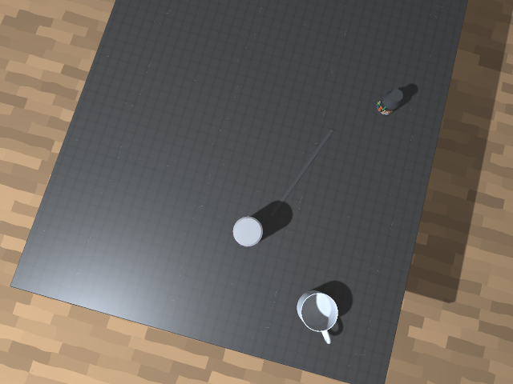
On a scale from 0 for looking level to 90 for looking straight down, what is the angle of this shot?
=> 81°
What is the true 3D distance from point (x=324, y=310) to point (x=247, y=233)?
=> 29 cm
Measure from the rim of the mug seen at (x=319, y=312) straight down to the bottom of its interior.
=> 6 cm
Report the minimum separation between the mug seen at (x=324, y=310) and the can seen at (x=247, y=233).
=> 17 cm
